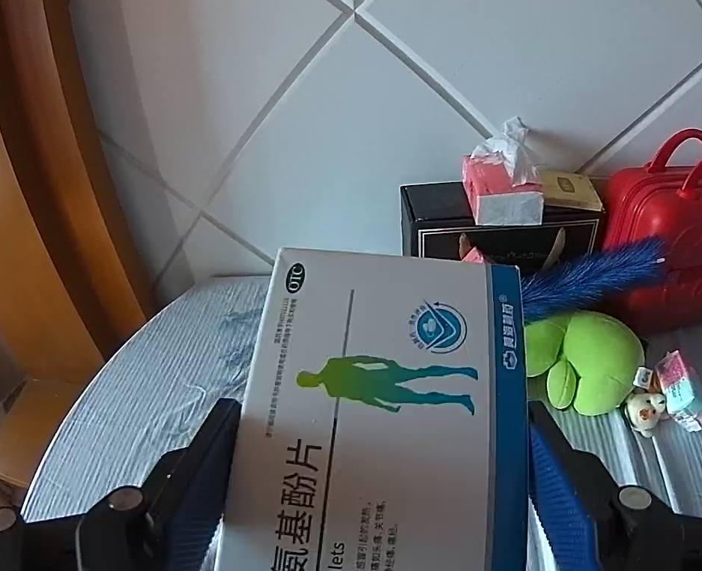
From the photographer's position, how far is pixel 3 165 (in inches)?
22.40

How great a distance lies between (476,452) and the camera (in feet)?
0.329

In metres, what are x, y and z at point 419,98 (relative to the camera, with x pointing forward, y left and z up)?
(0.621, -0.097, 0.269)

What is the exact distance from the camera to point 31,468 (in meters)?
0.717

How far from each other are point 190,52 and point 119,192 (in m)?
0.302

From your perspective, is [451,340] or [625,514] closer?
[625,514]

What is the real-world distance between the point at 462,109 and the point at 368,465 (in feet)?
2.041

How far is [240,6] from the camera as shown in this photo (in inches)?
21.94

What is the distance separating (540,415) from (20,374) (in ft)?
3.975

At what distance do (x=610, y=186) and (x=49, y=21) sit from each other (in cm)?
84.3

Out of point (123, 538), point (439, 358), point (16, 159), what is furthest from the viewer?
point (16, 159)

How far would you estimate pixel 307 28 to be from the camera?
1.882ft

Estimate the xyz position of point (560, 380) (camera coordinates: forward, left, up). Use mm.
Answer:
(509, -252, -115)

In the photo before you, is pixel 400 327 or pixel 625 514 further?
pixel 400 327

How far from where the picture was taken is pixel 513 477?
0.097 m

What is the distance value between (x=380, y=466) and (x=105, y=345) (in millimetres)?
878

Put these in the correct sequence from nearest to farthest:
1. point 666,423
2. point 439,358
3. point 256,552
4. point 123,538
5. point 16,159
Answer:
point 123,538 → point 256,552 → point 439,358 → point 666,423 → point 16,159

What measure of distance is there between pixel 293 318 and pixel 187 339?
64.5 centimetres

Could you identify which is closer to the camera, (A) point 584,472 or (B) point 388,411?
(A) point 584,472

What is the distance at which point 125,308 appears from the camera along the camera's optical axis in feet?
2.574

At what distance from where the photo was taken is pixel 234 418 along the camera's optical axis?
106mm

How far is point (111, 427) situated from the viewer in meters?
0.573

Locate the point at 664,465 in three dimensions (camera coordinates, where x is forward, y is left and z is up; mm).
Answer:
(426, -370, -216)
